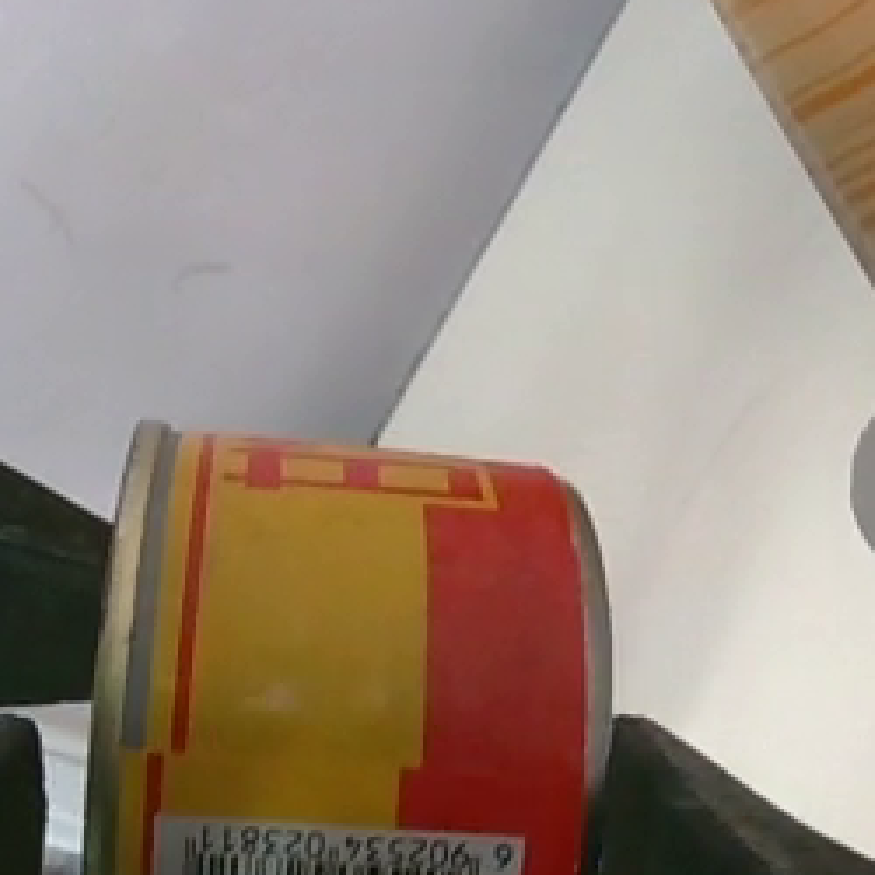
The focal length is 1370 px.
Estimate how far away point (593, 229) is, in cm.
72.2
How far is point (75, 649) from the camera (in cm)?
20.8
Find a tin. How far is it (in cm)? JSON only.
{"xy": [348, 743], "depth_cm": 11.8}
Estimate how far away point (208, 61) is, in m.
0.727
